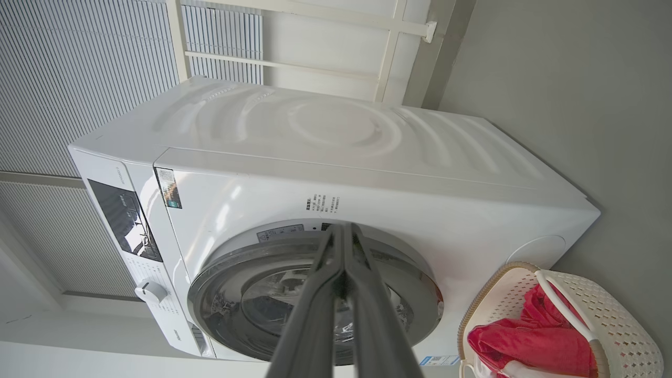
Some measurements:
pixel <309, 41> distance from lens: 44 inches.
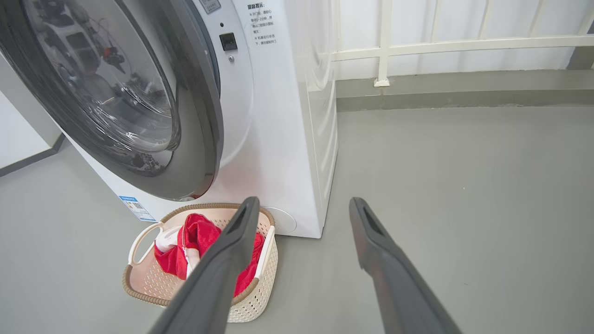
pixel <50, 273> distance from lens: 27 inches.
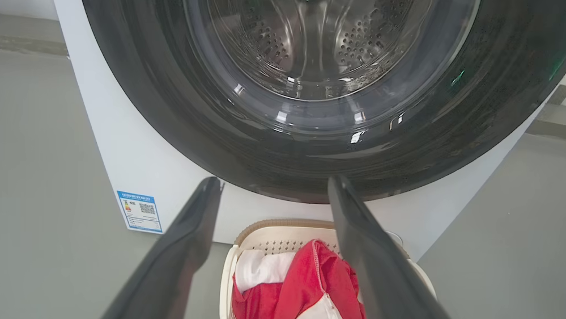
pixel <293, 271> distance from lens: 17 inches.
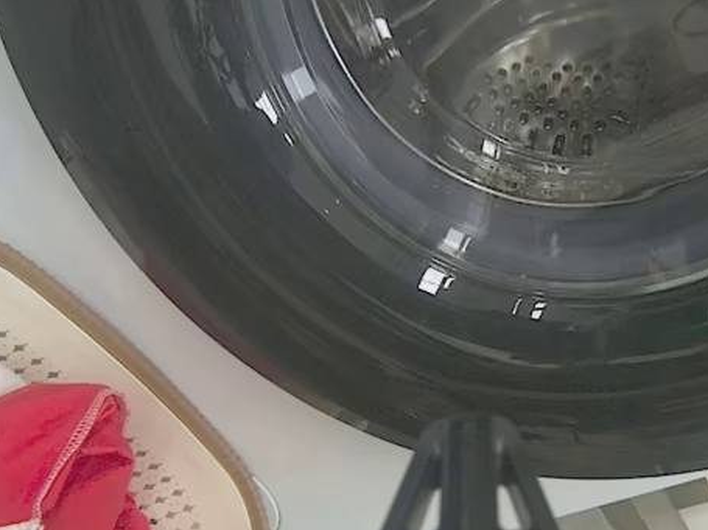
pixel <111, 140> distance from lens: 17 inches.
